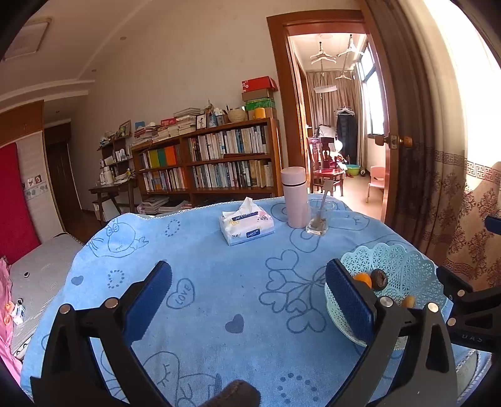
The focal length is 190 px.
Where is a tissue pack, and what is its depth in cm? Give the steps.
Pixel: (246, 225)
Edge pixels: (220, 228), (267, 212)
Size in the image = sqrt((267 - 220)^2 + (228 - 212)^2) = 50 px
True size ≈ 12.9 cm
Distance from the camera = focal length * true size / size in the image = 190 * 12.9 / 50 = 49.0 cm
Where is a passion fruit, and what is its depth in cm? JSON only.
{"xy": [379, 278], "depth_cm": 25.6}
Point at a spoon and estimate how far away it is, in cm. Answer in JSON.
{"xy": [318, 219], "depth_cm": 47.3}
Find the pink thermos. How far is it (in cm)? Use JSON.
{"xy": [294, 197], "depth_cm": 48.2}
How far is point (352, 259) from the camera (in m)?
0.303
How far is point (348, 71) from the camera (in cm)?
348.0
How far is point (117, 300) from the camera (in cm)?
6.3
